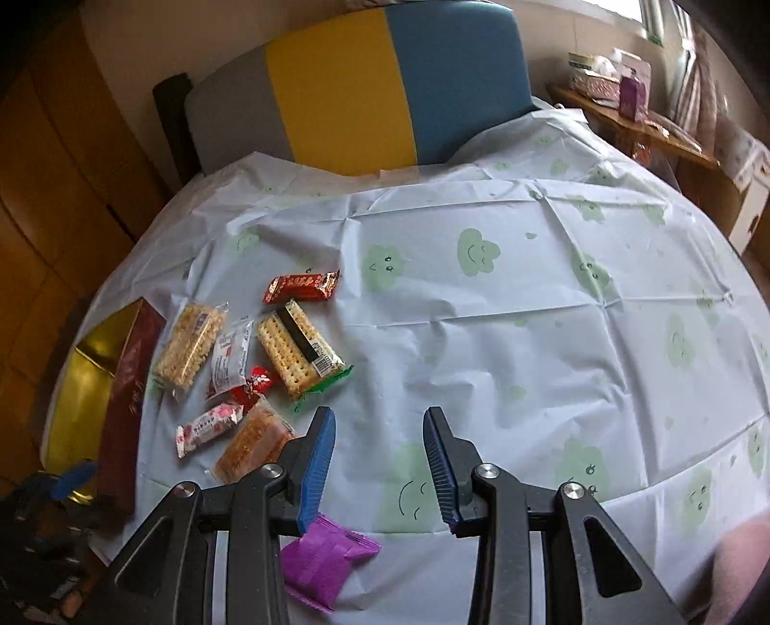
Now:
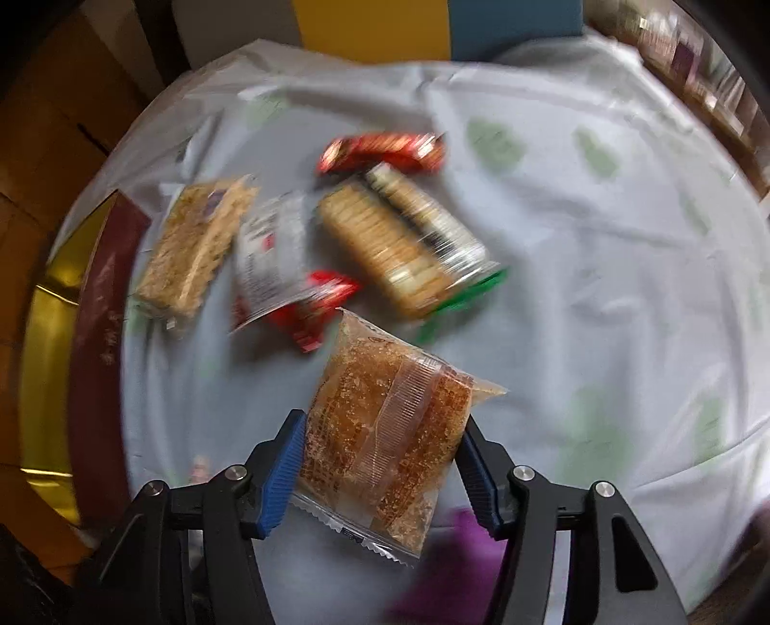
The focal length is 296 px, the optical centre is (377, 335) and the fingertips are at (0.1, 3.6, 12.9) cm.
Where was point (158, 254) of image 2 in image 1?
[168, 348]
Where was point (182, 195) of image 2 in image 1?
[184, 312]
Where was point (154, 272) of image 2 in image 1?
[166, 360]
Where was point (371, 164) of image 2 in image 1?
[292, 296]
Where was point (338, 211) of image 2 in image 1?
[266, 332]
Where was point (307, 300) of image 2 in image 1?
[246, 385]
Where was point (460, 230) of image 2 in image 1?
[327, 343]
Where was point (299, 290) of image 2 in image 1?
[238, 379]
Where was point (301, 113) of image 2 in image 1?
[262, 248]
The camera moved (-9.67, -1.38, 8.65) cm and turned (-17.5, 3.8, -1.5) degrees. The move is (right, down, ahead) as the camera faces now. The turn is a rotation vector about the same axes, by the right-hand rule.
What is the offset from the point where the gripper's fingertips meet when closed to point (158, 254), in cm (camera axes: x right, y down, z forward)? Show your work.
Match in image 1: (168, 348)
Lens distortion: too large to triangulate
Estimated depth ≈ 16.1 cm
Right of the camera ≈ -15.5 cm
Down from the camera ≈ -5.8 cm
Offset = (right, down, depth) - fingertips = (-15.5, -5.8, 16.1) - (0.1, 3.6, 12.9) = (-15.6, -9.4, 3.2) cm
Between the fingers? no
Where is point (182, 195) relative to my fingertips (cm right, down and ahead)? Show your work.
Match in image 1: (184, 312)
Lens distortion: too large to triangulate
Estimated depth ≈ 16.9 cm
Right of the camera ≈ -14.7 cm
Down from the camera ≈ -10.5 cm
Offset = (right, down, depth) - fingertips = (-14.7, -10.5, 16.9) - (0.1, 3.6, 12.9) = (-14.8, -14.1, 4.0) cm
Between the fingers? no
